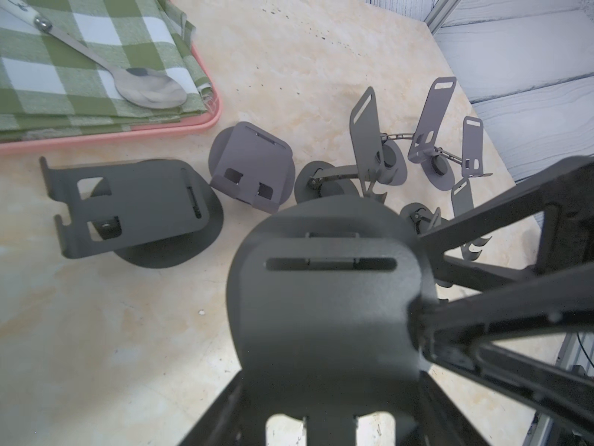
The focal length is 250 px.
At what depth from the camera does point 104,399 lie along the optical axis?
15.5 centimetres

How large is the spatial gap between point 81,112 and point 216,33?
178 mm

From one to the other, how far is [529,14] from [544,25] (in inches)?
1.46

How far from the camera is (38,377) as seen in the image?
150mm

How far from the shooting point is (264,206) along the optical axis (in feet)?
0.707

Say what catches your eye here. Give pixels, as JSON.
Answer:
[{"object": "phone stand", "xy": [326, 309]}]

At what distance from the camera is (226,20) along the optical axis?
0.318m

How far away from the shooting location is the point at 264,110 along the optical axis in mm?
290

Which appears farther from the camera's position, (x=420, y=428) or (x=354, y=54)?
(x=354, y=54)

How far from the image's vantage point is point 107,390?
0.157 m

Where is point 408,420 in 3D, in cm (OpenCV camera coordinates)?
(3.2, 5.4, 6.7)

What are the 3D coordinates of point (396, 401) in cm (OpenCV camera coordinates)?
(2.8, 4.8, 6.6)

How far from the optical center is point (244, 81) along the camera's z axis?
295 millimetres

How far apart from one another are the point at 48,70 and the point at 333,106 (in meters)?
0.270

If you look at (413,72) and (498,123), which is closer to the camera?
(413,72)

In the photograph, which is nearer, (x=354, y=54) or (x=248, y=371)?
(x=248, y=371)

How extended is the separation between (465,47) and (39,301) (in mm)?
814

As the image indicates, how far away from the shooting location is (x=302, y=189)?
10.66 inches
